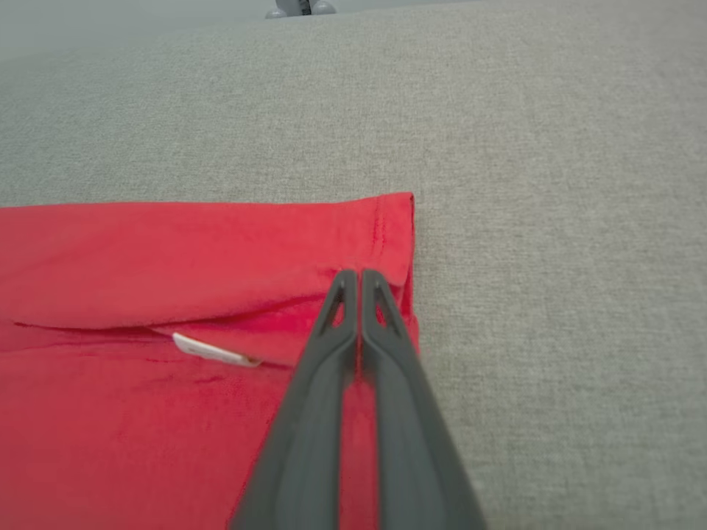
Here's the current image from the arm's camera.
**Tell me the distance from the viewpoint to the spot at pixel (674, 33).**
~0.236 metres

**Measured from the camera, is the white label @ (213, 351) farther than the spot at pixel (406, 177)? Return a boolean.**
false

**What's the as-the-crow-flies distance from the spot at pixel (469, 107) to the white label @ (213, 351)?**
~0.194 metres

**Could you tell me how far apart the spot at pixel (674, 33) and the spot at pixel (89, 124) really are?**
~0.423 metres

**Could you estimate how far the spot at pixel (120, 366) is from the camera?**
~0.154 metres

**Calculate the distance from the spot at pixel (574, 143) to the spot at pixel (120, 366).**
~0.248 metres

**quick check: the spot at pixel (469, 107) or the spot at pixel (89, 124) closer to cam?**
the spot at pixel (469, 107)

